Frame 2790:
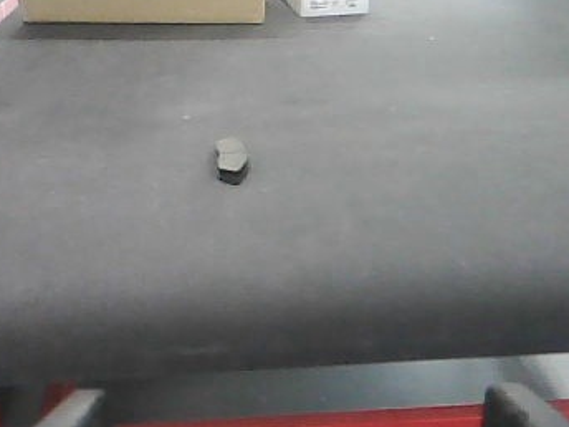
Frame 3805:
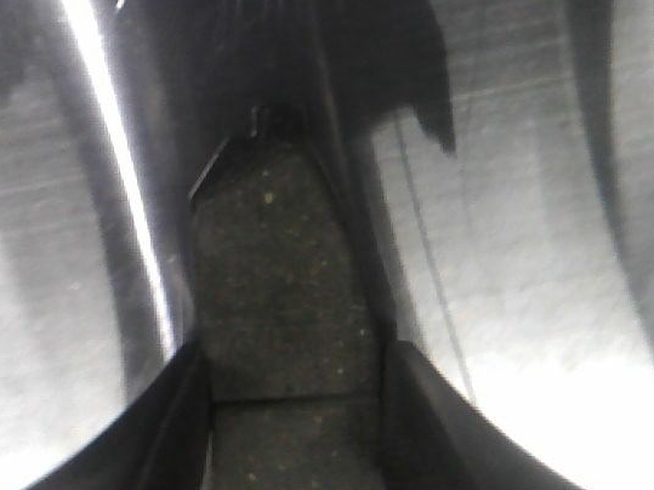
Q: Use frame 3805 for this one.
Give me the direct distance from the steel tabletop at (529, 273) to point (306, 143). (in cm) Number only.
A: 6
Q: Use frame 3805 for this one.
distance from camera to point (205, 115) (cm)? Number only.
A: 13
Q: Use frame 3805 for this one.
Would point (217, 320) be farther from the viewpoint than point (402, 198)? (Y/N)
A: N.
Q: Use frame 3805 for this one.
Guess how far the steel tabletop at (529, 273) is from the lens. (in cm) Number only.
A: 14
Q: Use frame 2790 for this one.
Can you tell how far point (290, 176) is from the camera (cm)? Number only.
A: 89
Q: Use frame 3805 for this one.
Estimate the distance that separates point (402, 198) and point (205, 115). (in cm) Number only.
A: 5
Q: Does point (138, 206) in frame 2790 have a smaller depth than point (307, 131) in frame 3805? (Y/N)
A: N.
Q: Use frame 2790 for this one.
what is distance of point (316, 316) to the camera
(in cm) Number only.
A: 69
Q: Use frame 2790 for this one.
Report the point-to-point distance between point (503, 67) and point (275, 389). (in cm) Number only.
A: 90
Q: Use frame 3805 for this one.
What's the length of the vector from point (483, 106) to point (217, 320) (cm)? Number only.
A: 7
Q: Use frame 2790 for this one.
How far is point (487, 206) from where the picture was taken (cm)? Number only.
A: 83
